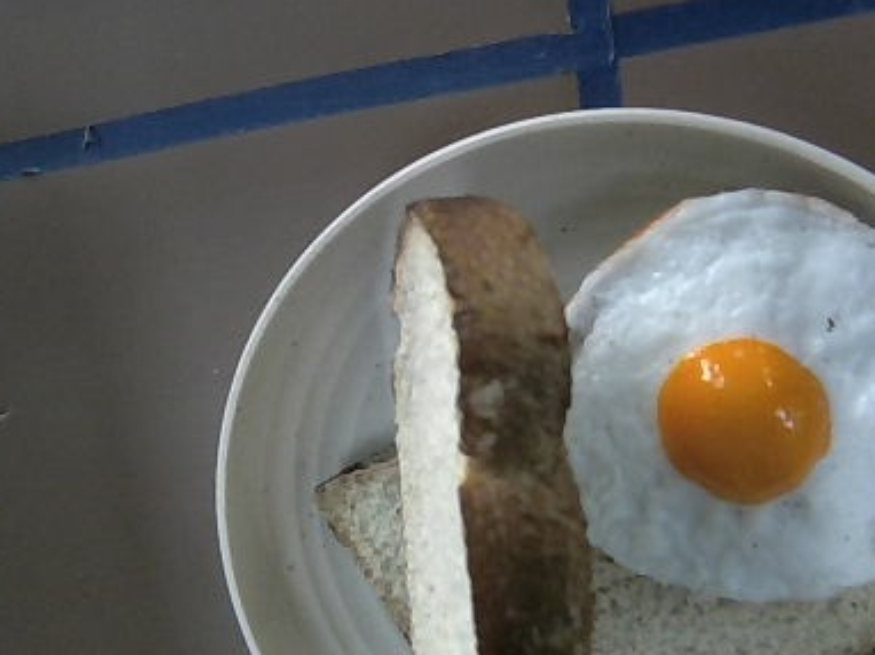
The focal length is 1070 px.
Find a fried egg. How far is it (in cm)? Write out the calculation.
Pixel: (770, 420)
Endpoints: (768, 191), (768, 598)
Span in the image = 598 - 191 = 407 px
Actual span ~ 8.5 cm
Depth = focal length * actual span / span in the image = 1070 * 8.5 / 407 = 22.3 cm
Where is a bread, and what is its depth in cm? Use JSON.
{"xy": [495, 548], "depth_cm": 15.7}
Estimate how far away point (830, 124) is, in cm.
23.4
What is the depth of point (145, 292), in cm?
29.1
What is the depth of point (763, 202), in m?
0.221
